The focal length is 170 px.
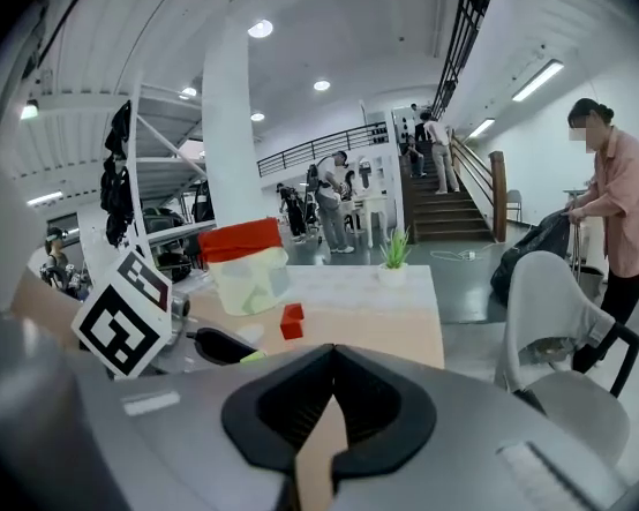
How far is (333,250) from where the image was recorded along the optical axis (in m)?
2.822

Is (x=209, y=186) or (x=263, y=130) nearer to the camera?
(x=209, y=186)

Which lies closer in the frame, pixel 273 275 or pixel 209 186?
pixel 273 275

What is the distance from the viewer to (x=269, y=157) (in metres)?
6.752

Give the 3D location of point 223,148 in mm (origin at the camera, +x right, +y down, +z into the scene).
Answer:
(-573, -625, 873)

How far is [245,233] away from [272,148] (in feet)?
25.927

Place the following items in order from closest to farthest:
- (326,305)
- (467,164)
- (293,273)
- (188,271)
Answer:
(326,305) → (293,273) → (188,271) → (467,164)

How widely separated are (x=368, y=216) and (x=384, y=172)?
101.30 inches

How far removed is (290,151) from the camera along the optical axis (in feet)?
21.430

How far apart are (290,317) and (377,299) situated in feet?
0.574

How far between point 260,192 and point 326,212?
1.536 metres

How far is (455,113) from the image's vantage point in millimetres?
2546

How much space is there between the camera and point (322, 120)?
18.628 ft

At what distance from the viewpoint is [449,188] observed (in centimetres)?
278.5

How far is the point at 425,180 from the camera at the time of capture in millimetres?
3216

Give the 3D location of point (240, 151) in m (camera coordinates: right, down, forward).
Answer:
(-0.497, -0.638, 0.951)

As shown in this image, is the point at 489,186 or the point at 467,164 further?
the point at 467,164

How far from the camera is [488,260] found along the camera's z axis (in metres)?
1.356

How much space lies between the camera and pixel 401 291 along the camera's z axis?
0.340m

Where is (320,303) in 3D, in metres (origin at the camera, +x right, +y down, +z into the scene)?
(0.000, 0.102, 0.358)

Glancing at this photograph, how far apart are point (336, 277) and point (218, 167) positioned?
0.975m

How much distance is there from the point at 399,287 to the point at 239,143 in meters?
1.176

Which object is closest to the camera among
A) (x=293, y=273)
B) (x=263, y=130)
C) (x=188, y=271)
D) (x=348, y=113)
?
(x=293, y=273)
